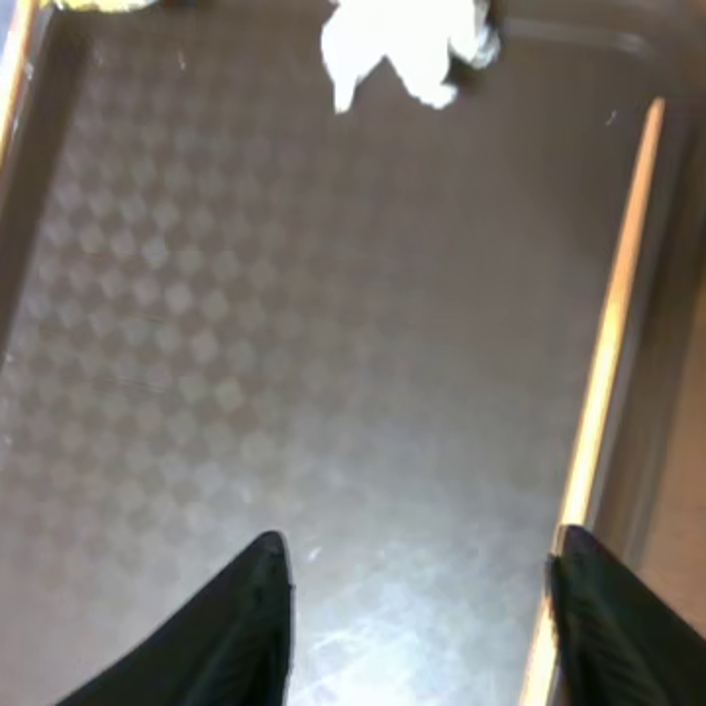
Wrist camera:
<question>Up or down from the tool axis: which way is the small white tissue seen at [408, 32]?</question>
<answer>up</answer>
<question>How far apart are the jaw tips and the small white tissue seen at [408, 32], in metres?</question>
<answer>0.224</answer>
